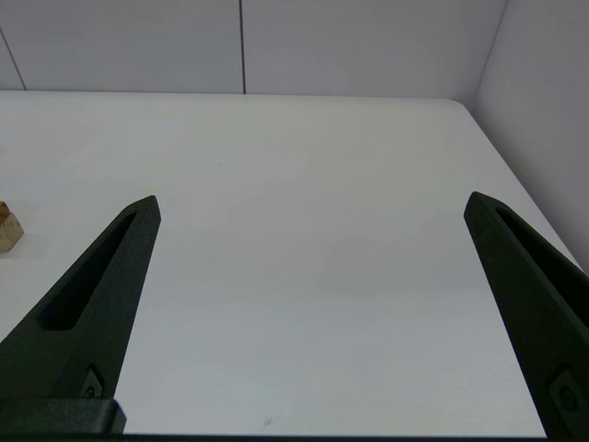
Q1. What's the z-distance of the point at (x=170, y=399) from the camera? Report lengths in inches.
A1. 11.0

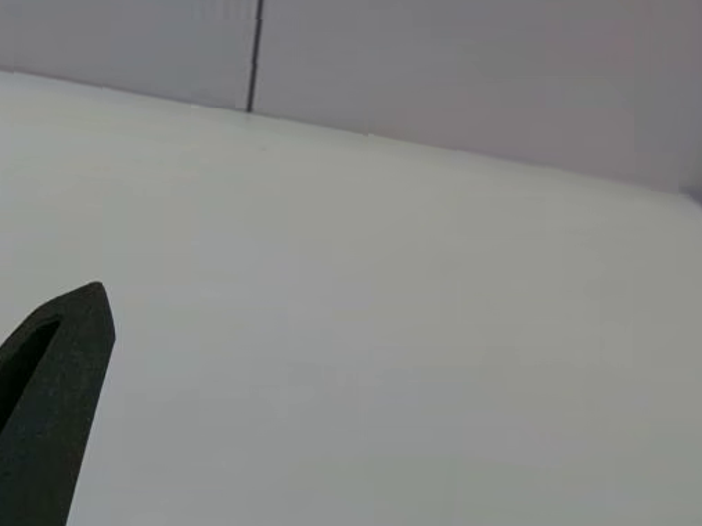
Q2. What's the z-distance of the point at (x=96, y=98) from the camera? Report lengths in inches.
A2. 26.7

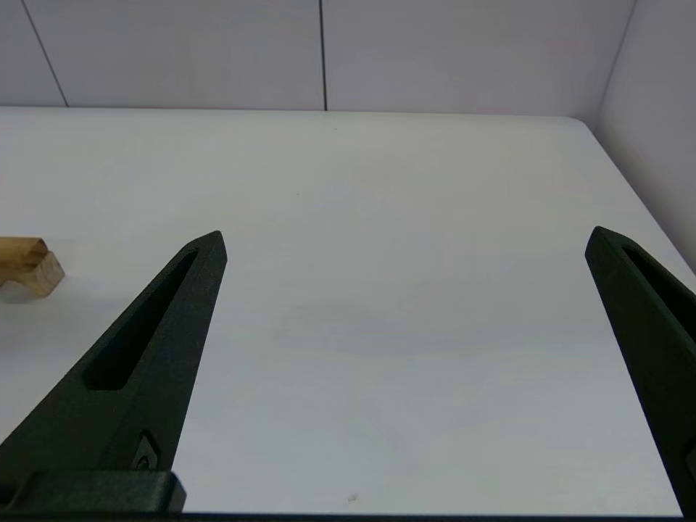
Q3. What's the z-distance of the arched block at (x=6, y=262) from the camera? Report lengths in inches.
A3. 15.3

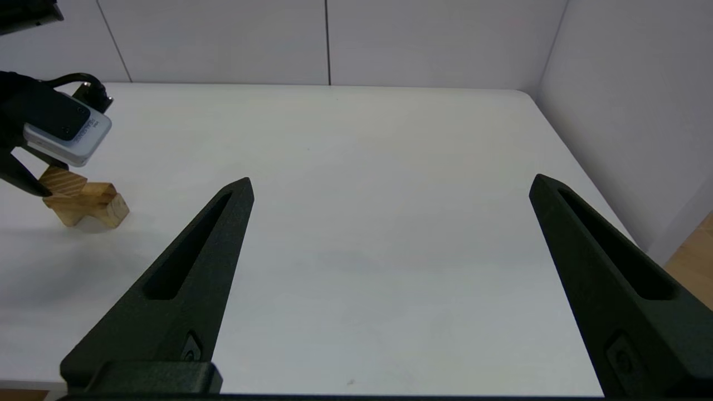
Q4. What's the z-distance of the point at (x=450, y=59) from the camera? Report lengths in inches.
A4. 24.7

